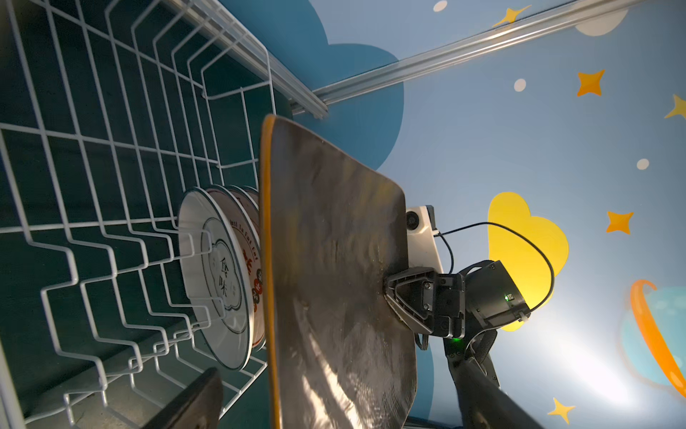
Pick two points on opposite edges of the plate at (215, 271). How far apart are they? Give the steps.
True span ~ 19.2 cm
Edge pixels: (199, 188), (232, 369)
Span in the image = sqrt((232 - 199)**2 + (369 - 188)**2) = 184 px
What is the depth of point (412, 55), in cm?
59.8
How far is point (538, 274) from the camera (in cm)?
63.1
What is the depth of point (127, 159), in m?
0.28
